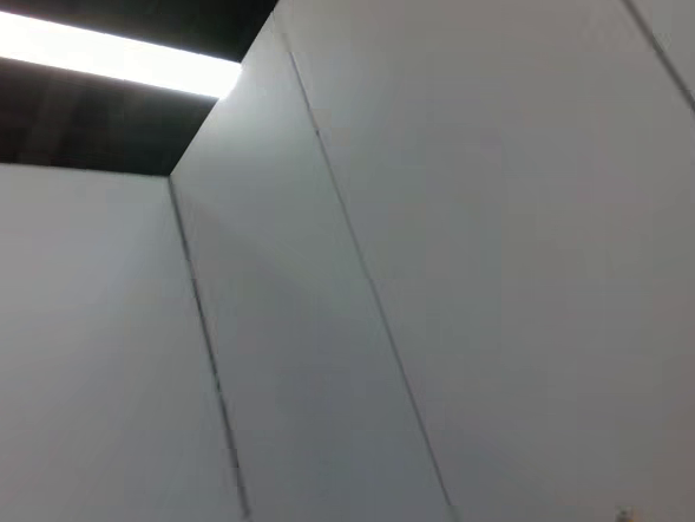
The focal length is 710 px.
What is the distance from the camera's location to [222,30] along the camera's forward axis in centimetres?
307.9

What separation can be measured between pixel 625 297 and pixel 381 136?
0.372 metres

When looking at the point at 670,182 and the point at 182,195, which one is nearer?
the point at 670,182

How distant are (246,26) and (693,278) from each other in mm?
2827

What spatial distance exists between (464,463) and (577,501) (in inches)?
5.35

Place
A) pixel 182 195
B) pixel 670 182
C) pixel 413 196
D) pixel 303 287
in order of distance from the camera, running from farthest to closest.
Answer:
1. pixel 182 195
2. pixel 303 287
3. pixel 413 196
4. pixel 670 182

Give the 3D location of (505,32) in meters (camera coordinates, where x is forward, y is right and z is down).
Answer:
(0.708, 0.156, -0.226)

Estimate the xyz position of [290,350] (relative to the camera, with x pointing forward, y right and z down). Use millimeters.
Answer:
(1002, -79, 125)

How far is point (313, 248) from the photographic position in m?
0.966

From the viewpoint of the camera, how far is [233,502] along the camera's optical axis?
1.063m

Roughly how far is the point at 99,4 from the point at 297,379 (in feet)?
7.558

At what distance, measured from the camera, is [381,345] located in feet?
2.776

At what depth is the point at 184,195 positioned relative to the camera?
1310mm

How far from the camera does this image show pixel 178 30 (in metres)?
3.014

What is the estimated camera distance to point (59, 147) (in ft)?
9.894

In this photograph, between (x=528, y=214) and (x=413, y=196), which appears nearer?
(x=528, y=214)

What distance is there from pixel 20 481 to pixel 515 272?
0.688 meters

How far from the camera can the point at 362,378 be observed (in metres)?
0.871

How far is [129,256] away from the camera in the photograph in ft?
4.020

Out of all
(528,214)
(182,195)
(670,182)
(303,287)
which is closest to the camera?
(670,182)

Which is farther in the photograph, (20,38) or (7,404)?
(20,38)

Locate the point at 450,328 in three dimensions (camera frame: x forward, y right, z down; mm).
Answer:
(756, 109, 72)

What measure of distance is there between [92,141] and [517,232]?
8.889 ft
